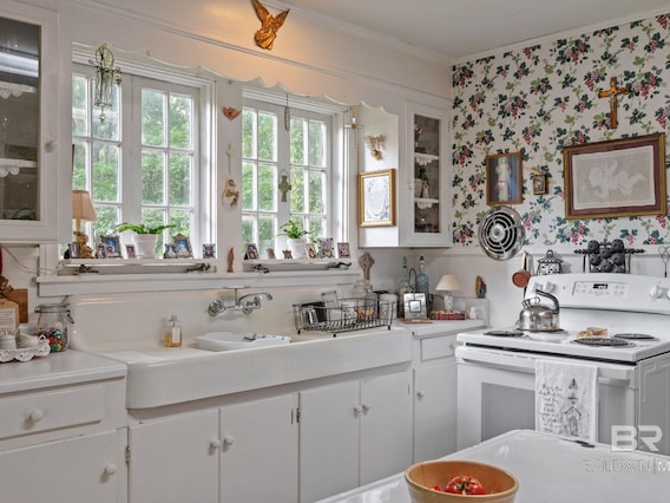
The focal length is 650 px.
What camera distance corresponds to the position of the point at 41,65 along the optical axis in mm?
2423

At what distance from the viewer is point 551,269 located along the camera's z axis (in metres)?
3.65

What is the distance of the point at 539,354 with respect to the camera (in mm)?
2980

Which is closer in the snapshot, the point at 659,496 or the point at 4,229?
the point at 659,496

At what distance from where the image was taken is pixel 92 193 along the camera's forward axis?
9.93 feet

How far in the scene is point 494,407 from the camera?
3.21 metres

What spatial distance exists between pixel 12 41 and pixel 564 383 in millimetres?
2569

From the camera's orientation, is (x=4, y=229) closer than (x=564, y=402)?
Yes

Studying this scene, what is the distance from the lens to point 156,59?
2.84 m

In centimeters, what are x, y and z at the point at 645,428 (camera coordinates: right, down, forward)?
(130, 74, 267)

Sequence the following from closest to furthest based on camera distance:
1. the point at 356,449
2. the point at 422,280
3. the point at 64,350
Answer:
the point at 64,350
the point at 356,449
the point at 422,280

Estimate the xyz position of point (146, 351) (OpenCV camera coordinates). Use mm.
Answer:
(-830, 440, 2874)

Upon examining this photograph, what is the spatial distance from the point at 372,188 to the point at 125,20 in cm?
179

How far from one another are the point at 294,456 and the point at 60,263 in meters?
1.30

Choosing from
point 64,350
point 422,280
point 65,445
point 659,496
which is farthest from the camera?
point 422,280

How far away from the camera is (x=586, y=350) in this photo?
2772 mm

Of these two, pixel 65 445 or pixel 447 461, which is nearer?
pixel 447 461

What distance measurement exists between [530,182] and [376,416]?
5.48ft

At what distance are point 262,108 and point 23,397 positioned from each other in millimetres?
2143

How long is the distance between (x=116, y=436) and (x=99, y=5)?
1.68m

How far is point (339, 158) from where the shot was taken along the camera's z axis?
4055mm

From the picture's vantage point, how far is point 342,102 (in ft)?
11.6

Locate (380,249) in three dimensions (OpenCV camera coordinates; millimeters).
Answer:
(293, -11, 4154)
